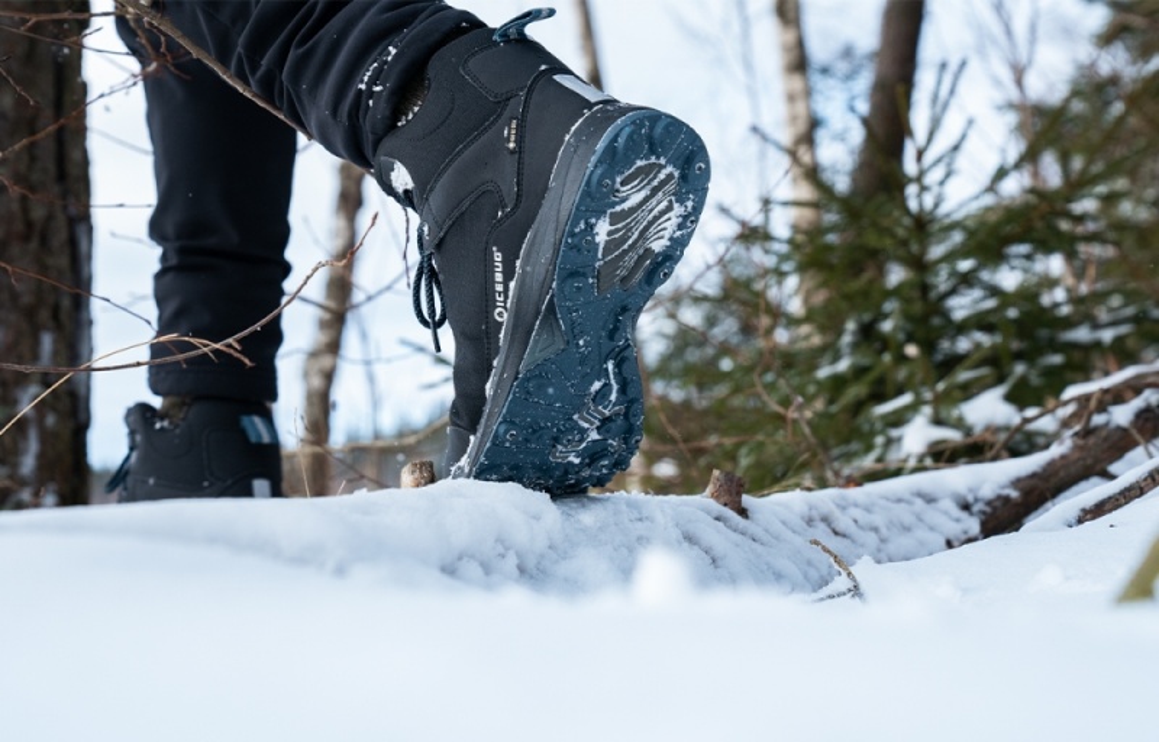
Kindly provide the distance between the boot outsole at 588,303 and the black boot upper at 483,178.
10.4 centimetres
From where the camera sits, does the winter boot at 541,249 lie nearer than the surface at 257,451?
yes
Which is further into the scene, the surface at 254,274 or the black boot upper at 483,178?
Farther: the surface at 254,274
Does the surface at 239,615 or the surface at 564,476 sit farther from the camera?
I think the surface at 564,476.
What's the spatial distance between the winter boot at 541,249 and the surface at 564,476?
Estimated: 14.1 centimetres.
